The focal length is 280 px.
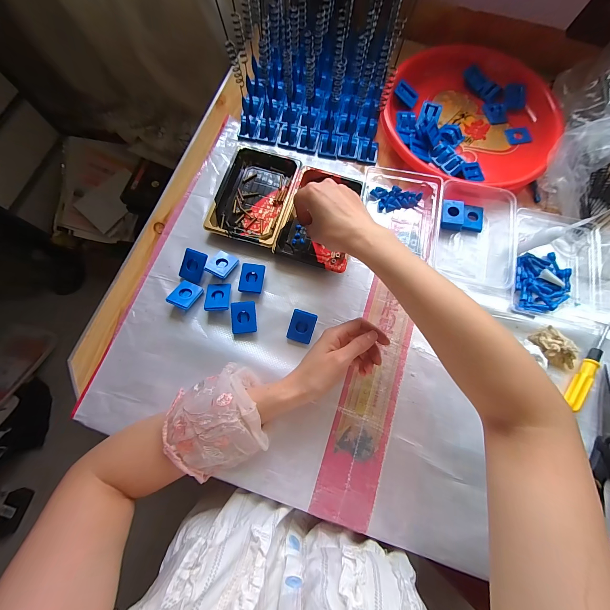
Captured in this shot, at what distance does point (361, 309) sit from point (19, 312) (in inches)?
64.21

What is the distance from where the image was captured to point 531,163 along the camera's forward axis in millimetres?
492

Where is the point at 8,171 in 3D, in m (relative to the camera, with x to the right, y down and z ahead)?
(-0.847, -0.379, 0.785)

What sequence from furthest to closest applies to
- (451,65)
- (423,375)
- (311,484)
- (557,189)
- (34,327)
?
(34,327)
(451,65)
(557,189)
(423,375)
(311,484)

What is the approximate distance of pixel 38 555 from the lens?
232 millimetres

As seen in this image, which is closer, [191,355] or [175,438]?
[175,438]

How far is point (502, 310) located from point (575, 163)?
26.2 centimetres

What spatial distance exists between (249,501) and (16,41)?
1231mm

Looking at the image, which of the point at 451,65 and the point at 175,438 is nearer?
the point at 175,438

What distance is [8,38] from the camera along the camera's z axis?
0.712m

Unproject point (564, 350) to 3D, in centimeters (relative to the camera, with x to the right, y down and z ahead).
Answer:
(35.5, 6.3, 37.9)

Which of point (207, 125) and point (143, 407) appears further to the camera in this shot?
point (207, 125)

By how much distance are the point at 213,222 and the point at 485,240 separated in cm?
43.7

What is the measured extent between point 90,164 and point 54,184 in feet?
0.422

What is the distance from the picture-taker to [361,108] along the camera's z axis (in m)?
0.468

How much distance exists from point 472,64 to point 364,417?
645 millimetres

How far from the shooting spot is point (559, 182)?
449 mm

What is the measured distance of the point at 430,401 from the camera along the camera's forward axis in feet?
1.245

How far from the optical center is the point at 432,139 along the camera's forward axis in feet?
1.559

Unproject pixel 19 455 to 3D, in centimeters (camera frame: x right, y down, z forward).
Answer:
(-104.1, 54.8, 100.7)

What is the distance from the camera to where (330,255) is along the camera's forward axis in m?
0.430

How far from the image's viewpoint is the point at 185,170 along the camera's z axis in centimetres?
46.5

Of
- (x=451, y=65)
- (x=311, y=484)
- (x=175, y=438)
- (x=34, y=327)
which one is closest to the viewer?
(x=175, y=438)
